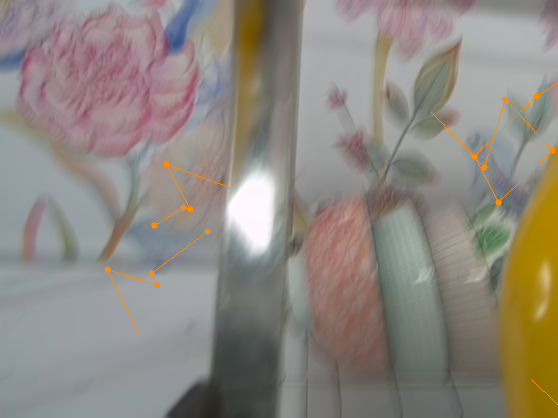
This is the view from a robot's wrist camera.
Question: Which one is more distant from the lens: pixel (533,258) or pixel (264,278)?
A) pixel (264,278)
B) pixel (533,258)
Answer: A)

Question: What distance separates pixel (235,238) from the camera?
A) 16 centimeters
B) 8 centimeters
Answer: A)

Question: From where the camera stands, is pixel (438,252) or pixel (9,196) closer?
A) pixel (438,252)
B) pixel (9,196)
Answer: A)

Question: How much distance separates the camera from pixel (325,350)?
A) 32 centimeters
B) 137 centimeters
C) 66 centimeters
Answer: A)

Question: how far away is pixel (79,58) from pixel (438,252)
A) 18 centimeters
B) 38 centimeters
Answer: B)

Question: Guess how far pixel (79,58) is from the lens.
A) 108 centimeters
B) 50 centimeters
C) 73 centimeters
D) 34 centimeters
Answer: B)

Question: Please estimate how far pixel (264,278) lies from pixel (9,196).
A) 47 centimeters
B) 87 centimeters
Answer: A)

